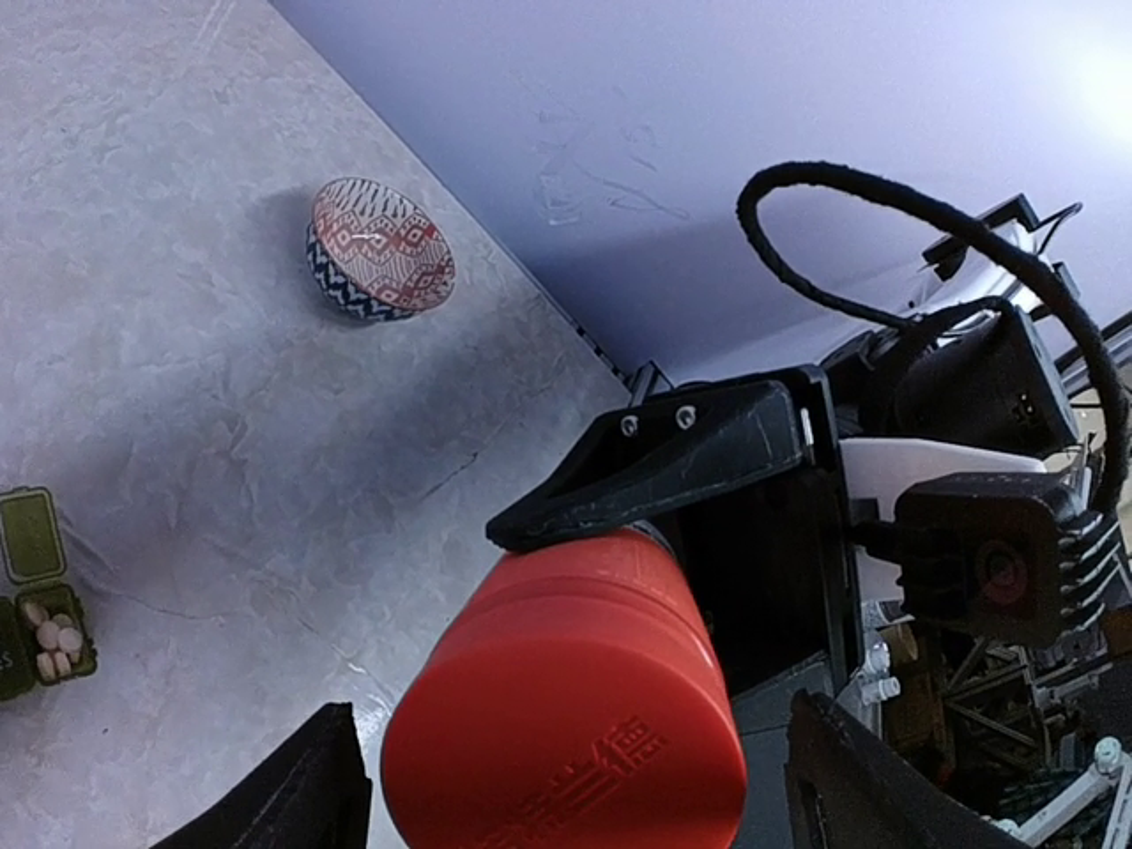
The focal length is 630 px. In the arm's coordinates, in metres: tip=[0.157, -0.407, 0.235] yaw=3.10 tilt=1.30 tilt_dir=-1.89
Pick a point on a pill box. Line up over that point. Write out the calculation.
Pill box: at (32, 556)
Where the gripper would land: (575, 734)
Offset right in the image ≈ -0.112 m
Offset up in the image ≈ 0.062 m
Image right, in the arm's axes = (cos(yaw), sin(yaw)) = (cos(3.10), sin(3.10)) = (-0.999, 0.042)
Image up, in the arm's axes = (-sin(yaw), cos(yaw)) = (-0.042, -0.999)
Move = offset right · image right + offset up · image up = -0.112 · (-0.999, 0.042) + 0.062 · (-0.042, -0.999) = (0.109, -0.067) m
Target = tip + move = (0.157, -0.407) + (0.109, -0.067) = (0.266, -0.474) m
Distance to move = √(0.109² + (-0.067)²) = 0.128 m
Lined up to begin with (within 0.02 m)? 0.128 ≥ 0.02, so no
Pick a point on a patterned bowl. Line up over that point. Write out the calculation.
Patterned bowl: at (379, 257)
Where the gripper would land: (575, 734)
Offset right in the image ≈ 0.000 m
Offset up in the image ≈ 0.373 m
Image right, in the arm's axes = (cos(yaw), sin(yaw)) = (cos(3.10), sin(3.10)) = (-0.999, 0.042)
Image up, in the arm's axes = (-sin(yaw), cos(yaw)) = (-0.042, -0.999)
Move = offset right · image right + offset up · image up = 0.000 · (-0.999, 0.042) + 0.373 · (-0.042, -0.999) = (-0.016, -0.373) m
Target = tip + move = (0.157, -0.407) + (-0.016, -0.373) = (0.141, -0.780) m
Distance to move = √((-0.016)² + (-0.373)²) = 0.373 m
Lined up to begin with (within 0.02 m)? 0.373 ≥ 0.02, so no
